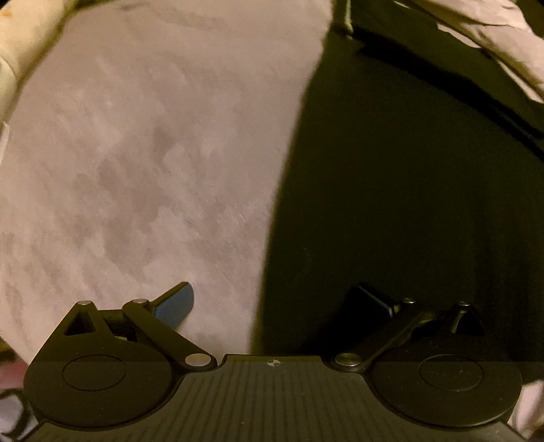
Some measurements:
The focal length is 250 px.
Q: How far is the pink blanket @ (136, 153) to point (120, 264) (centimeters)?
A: Around 9.1 cm, point to point.
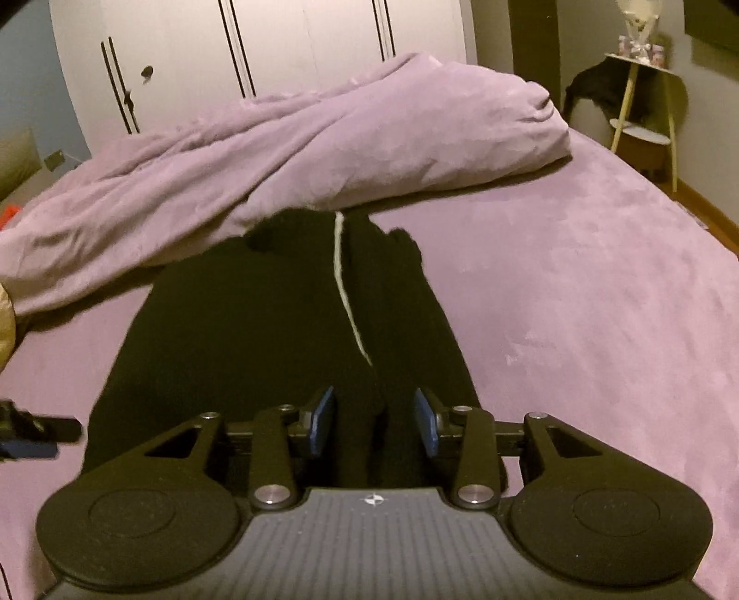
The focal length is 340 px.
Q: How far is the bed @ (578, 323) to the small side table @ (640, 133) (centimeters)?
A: Around 176.4 cm, point to point.
